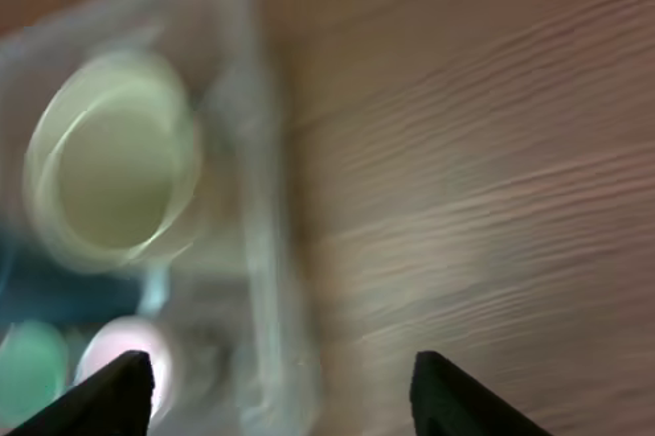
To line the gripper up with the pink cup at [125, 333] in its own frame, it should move 4.4 in to the left and 5.4 in down.
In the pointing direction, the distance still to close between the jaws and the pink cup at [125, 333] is 7.1 in.
